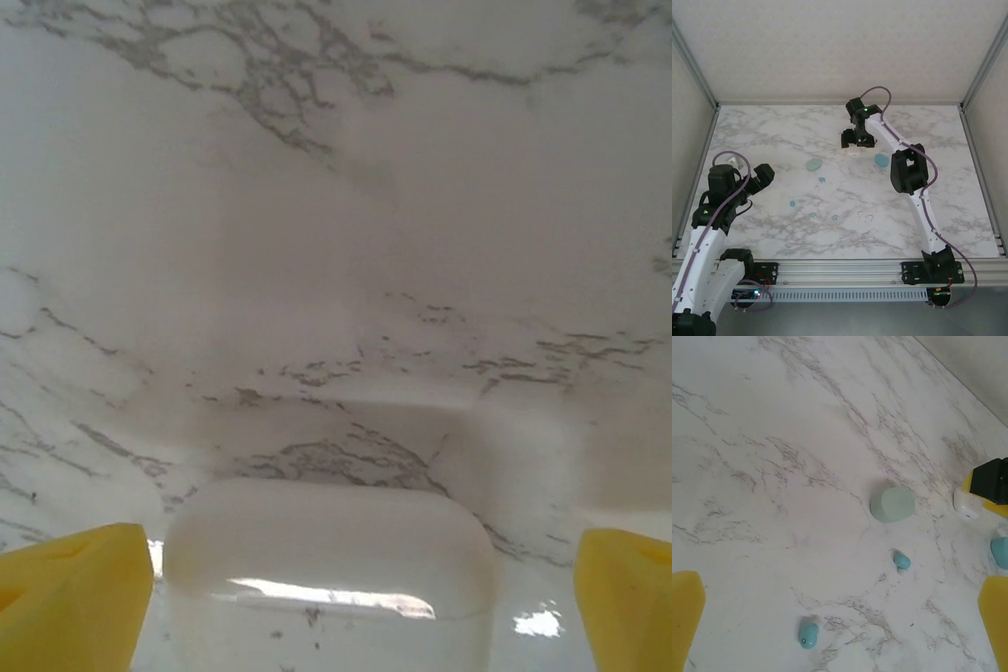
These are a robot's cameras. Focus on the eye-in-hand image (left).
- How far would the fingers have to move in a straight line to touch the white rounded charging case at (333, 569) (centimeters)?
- 0.6 cm
